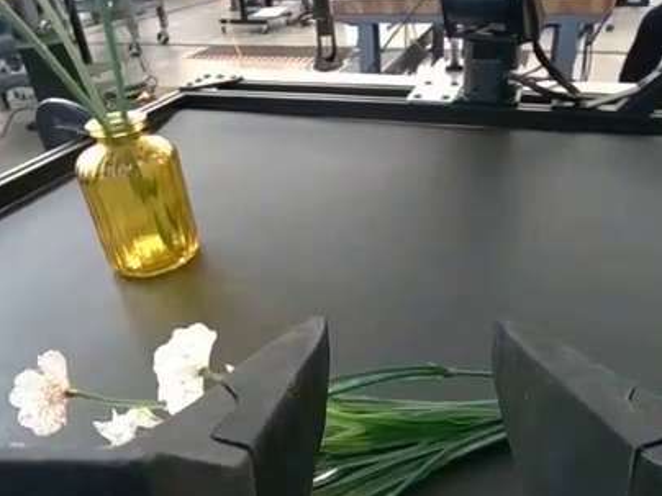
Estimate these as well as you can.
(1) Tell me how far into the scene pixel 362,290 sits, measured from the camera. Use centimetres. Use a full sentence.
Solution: The range from the camera to pixel 362,290 is 32.6 centimetres.
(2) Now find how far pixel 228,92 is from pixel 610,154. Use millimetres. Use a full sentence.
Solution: The distance from pixel 610,154 to pixel 228,92 is 441 millimetres.
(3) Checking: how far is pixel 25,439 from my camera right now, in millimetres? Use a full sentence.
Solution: The distance between the lens and pixel 25,439 is 253 millimetres.
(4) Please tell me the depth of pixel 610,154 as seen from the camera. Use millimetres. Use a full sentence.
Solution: Measured from the camera, pixel 610,154 is 468 millimetres away.
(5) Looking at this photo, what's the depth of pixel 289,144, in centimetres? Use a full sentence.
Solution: From the lens, pixel 289,144 is about 54.7 centimetres away.
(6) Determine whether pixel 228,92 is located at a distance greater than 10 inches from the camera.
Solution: yes
